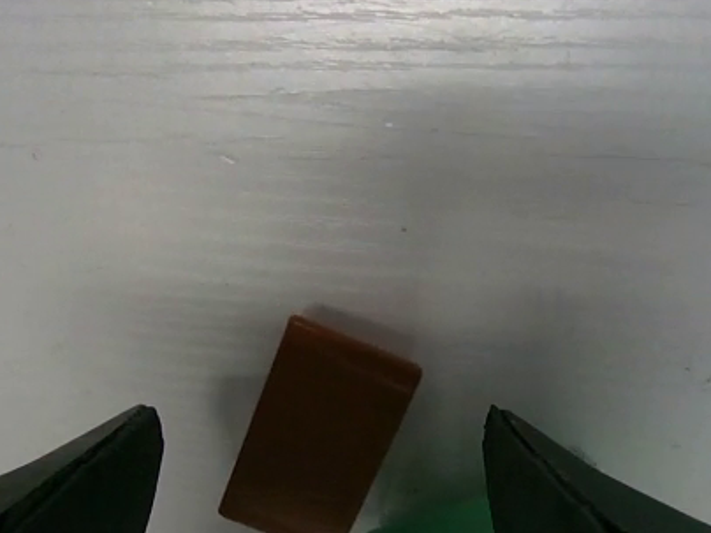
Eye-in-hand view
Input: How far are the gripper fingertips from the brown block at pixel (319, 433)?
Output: 0.1 in
